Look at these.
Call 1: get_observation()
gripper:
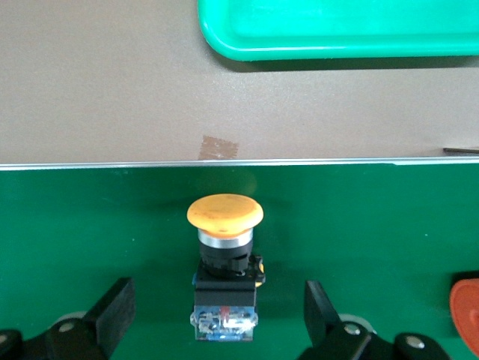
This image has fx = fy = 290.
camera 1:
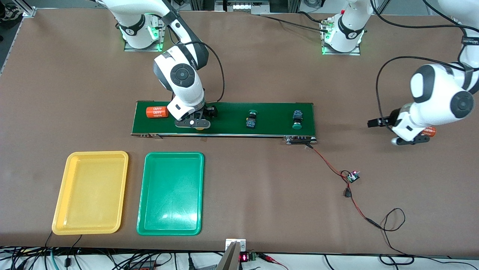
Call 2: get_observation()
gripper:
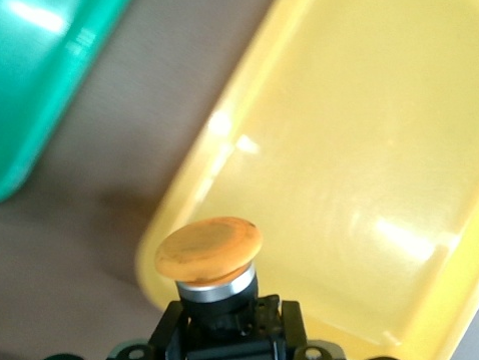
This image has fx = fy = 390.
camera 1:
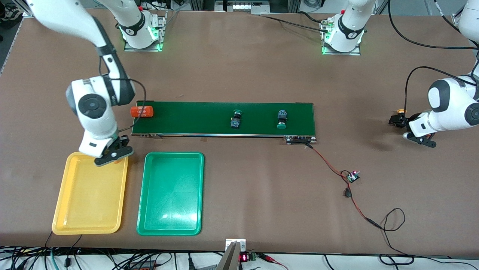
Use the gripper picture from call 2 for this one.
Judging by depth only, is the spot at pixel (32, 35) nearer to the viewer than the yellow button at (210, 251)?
nope
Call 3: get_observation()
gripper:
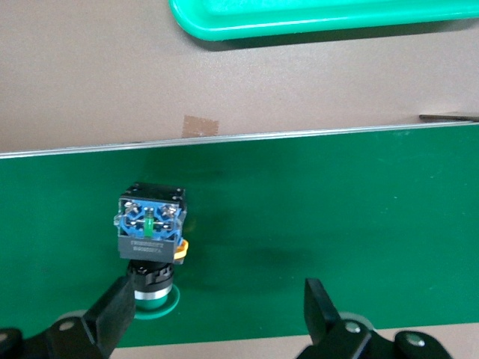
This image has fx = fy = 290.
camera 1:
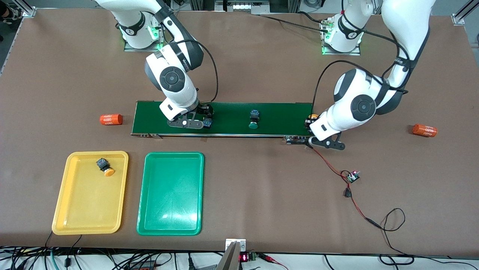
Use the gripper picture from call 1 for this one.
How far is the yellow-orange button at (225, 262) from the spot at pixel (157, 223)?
~5.0 cm
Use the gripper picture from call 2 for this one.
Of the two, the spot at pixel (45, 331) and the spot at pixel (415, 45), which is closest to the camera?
The spot at pixel (45, 331) is nearer the lens.
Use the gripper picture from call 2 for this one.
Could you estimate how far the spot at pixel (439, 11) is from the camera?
It's about 28.3 cm away.
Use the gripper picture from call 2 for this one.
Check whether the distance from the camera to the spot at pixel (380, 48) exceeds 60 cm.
nope
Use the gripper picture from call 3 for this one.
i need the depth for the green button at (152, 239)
It's roughly 14.9 cm from the lens.
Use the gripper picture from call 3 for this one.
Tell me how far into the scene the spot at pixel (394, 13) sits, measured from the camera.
Close to 20.0 cm.
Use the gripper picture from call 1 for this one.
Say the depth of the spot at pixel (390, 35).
Close to 21.6 cm.
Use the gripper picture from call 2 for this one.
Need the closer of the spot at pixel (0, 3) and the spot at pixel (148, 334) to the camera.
I'd say the spot at pixel (0, 3).
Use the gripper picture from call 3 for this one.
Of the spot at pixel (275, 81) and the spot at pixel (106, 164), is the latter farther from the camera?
nope
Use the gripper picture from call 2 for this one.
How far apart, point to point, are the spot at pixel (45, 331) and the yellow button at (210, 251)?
It comes to 16.3 cm.
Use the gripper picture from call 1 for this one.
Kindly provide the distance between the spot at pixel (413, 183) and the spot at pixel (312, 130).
Looks like 8.8 cm.
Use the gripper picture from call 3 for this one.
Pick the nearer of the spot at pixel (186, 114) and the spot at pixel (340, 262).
The spot at pixel (340, 262), it seems.
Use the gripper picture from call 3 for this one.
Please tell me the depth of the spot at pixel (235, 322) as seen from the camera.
The camera is 21.1 cm from the spot at pixel (235, 322).
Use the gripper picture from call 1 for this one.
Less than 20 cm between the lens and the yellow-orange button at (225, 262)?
yep
